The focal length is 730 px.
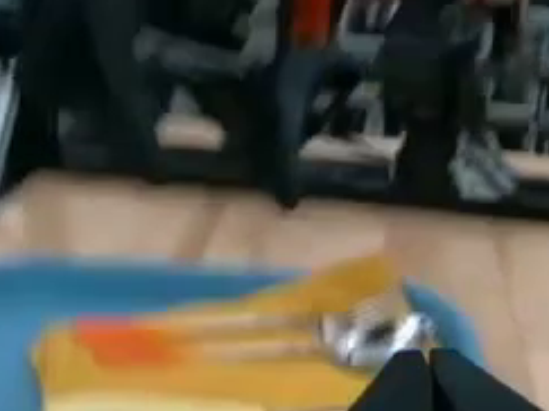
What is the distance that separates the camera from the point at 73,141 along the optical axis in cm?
71.8

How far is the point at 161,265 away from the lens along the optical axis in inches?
20.22

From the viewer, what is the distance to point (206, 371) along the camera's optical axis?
16.68 inches

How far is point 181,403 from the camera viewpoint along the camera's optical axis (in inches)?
15.21

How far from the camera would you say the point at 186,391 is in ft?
1.326

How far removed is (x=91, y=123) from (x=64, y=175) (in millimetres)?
440

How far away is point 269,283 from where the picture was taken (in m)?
0.508

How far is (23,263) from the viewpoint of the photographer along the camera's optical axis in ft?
1.697

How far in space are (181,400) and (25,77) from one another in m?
0.188

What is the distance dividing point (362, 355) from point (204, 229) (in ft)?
0.739

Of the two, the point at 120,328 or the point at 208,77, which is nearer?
the point at 208,77

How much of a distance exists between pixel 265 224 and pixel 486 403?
21.65 inches

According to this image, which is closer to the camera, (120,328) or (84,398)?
(84,398)

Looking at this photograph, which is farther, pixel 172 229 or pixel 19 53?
pixel 172 229

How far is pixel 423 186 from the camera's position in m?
0.671

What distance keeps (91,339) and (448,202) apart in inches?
14.20

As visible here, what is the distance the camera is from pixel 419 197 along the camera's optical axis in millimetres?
672

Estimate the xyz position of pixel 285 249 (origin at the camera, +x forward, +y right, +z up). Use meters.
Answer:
(0.588, 0.010, -0.036)

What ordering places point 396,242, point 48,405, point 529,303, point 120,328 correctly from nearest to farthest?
point 48,405, point 120,328, point 529,303, point 396,242

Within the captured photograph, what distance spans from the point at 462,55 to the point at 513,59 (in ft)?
5.650

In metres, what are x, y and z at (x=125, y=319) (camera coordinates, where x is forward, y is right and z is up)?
(0.466, -0.092, -0.072)

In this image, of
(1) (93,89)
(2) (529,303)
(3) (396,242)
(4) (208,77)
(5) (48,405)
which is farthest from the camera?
(3) (396,242)

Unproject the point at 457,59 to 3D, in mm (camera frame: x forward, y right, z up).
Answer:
(606, 153, 121)
